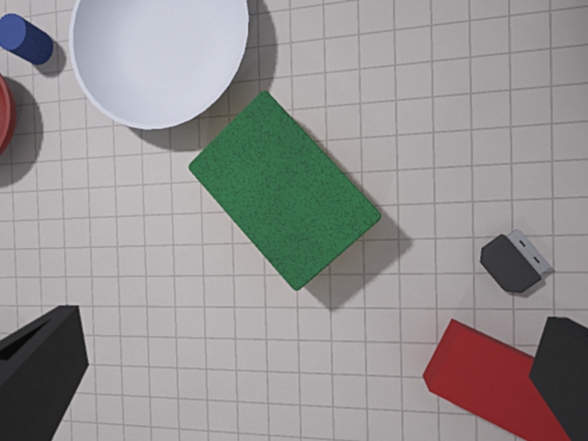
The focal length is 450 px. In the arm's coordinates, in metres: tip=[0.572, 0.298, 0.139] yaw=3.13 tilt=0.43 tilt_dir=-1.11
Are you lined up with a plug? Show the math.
Plug: at (513, 262)
Where the gripper would land: (343, 273)
Error right in the picture: about 0.098 m
Error up in the picture: about 0.012 m
Picture right, in the arm's axes = (cos(yaw), sin(yaw)) = (cos(3.13), sin(3.13)) = (-1.000, 0.012)
Picture up, in the arm's axes = (-sin(yaw), cos(yaw)) = (-0.012, -1.000)
Move = error right * picture right + error up * picture up = 0.098 * (-1.000, 0.012) + 0.012 * (-0.012, -1.000) = (-0.098, -0.011) m
New position = tip + move = (0.572, 0.298) + (-0.098, -0.011) = (0.474, 0.287) m
Length of the move = sqrt((-0.098)^2 + (-0.011)^2) = 0.099 m
Lined up (within 0.02 m)? 0.099 >= 0.02, so no
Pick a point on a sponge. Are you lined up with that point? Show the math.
Sponge: at (283, 191)
Where the gripper would land: (343, 273)
Error right in the picture: about -0.035 m
Error up in the picture: about 0.051 m
Picture right, in the arm's axes = (cos(yaw), sin(yaw)) = (cos(3.13), sin(3.13)) = (-1.000, 0.012)
Picture up, in the arm's axes = (-sin(yaw), cos(yaw)) = (-0.012, -1.000)
Move = error right * picture right + error up * picture up = -0.035 * (-1.000, 0.012) + 0.051 * (-0.012, -1.000) = (0.034, -0.051) m
New position = tip + move = (0.572, 0.298) + (0.034, -0.051) = (0.606, 0.247) m
Length of the move = sqrt(0.034^2 + (-0.051)^2) = 0.061 m
Lined up (within 0.02 m)? 0.061 >= 0.02, so no
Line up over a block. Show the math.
Block: at (496, 388)
Where the gripper would land: (343, 273)
Error right in the picture: about 0.085 m
Error up in the picture: about -0.057 m
Picture right, in the arm's axes = (cos(yaw), sin(yaw)) = (cos(3.13), sin(3.13)) = (-1.000, 0.012)
Picture up, in the arm's axes = (-sin(yaw), cos(yaw)) = (-0.012, -1.000)
Move = error right * picture right + error up * picture up = 0.085 * (-1.000, 0.012) + (-0.057) * (-0.012, -1.000) = (-0.084, 0.058) m
New position = tip + move = (0.572, 0.298) + (-0.084, 0.058) = (0.488, 0.356) m
Length of the move = sqrt((-0.084)^2 + 0.058^2) = 0.102 m
Lined up before the move (within 0.02 m)? 0.102 >= 0.02, so no
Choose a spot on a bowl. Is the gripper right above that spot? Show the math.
Bowl: at (156, 56)
Where the gripper would land: (343, 273)
Error right in the picture: about -0.132 m
Error up in the picture: about 0.146 m
Picture right, in the arm's axes = (cos(yaw), sin(yaw)) = (cos(3.13), sin(3.13)) = (-1.000, 0.012)
Picture up, in the arm's axes = (-sin(yaw), cos(yaw)) = (-0.012, -1.000)
Move = error right * picture right + error up * picture up = -0.132 * (-1.000, 0.012) + 0.146 * (-0.012, -1.000) = (0.130, -0.148) m
New position = tip + move = (0.572, 0.298) + (0.130, -0.148) = (0.702, 0.150) m
Length of the move = sqrt(0.130^2 + (-0.148)^2) = 0.197 m
Lined up (within 0.02 m)? 0.197 >= 0.02, so no
